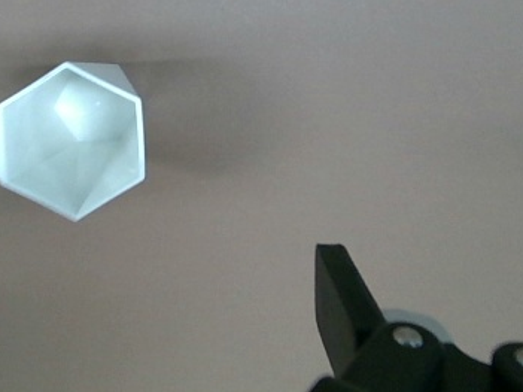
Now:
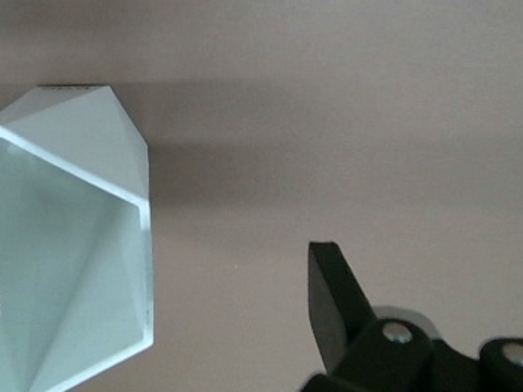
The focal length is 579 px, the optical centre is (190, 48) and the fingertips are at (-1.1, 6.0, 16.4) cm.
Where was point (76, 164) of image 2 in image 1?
[112, 84]
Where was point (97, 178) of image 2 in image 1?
[124, 92]
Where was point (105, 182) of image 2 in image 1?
[128, 96]
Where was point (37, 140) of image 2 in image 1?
[88, 71]
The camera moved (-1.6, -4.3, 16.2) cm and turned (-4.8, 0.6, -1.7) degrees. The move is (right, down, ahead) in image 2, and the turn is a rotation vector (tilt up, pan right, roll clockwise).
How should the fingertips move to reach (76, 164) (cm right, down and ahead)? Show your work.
Same point in image 1: (112, 84)
Lens distortion: small
Corrected for the turn = (112, 84) rotated by (4.8, -0.6, 1.7) degrees = (106, 33)
Shift in y = 33 - 164 = -131 px
Pixels from centre = 33 - 48 = -15 px
Depth = (focal length * move down - pixels from centre * move ahead) / shift = (579 * (-4.3) - (-15) * 16.2) / (-131) = (-2489.7 - (-243)) / (-131) = -2246.7 / (-131) = 17.2 cm
Right of the camera = (x - centre x) * depth / focal length = (76 - 190) * 17.2 / 579 = -3.4 cm
Down from the camera = (y - centre y) * depth / focal length = (164 - 48) * 17.2 / 579 = 3.4 cm
Offset = (right, down, depth) - fingertips = (-3.4, 3.4, 17.2) - (-1.1, 6.0, 16.4) = (-2.3, -2.6, 0.8) cm
Between the fingers? no
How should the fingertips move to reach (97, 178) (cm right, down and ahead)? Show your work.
Same point in image 1: (124, 92)
Lens distortion: small
Corrected for the turn = (124, 92) rotated by (4.8, -0.6, 1.7) degrees = (117, 41)
Shift in y = 41 - 178 = -137 px
Pixels from centre = 41 - 48 = -7 px
Depth = (focal length * move down - pixels from centre * move ahead) / shift = (579 * (-4.3) - (-7) * 16.2) / (-137) = (-2489.7 - (-113.4)) / (-137) = -2376.3 / (-137) = 17.3 cm
Right of the camera = (x - centre x) * depth / focal length = (97 - 190) * 17.3 / 579 = -2.8 cm
Down from the camera = (y - centre y) * depth / focal length = (178 - 48) * 17.3 / 579 = 3.9 cm
Offset = (right, down, depth) - fingertips = (-2.8, 3.9, 17.3) - (-1.1, 6.0, 16.4) = (-1.7, -2.1, 0.9) cm
Between the fingers? no
